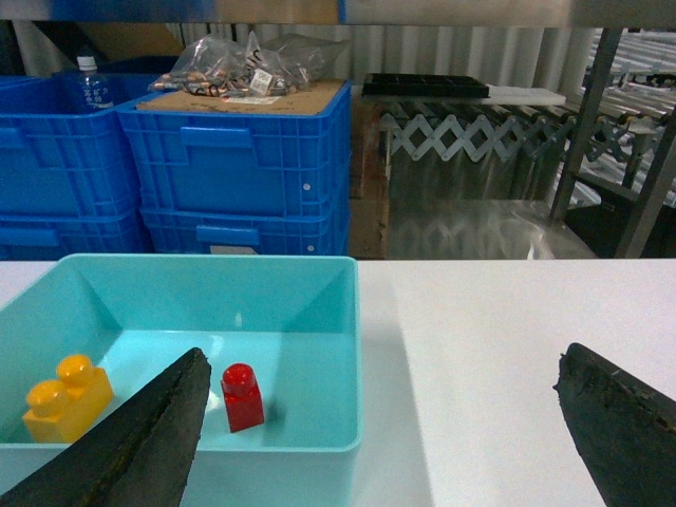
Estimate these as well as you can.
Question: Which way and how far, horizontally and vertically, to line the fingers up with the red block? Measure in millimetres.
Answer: 97 mm to the left, 209 mm down.

